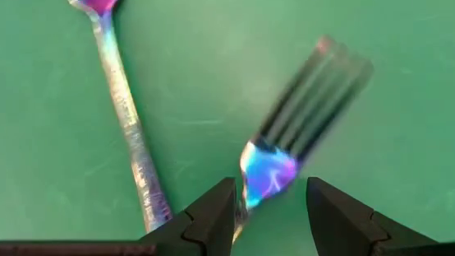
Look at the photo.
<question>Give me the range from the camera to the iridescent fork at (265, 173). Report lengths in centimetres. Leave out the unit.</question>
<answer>12.3</answer>
